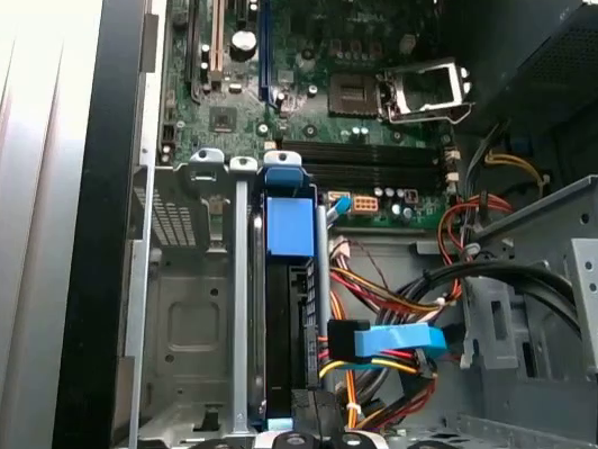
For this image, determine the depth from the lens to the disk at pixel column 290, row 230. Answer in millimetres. ~194 millimetres
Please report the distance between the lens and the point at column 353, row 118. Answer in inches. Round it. ~15 inches
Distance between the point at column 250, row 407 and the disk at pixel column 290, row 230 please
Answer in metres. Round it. ~0.08 metres
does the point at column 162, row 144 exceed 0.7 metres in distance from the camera No
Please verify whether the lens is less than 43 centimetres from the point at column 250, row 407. Yes
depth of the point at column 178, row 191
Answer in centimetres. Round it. ~22 centimetres
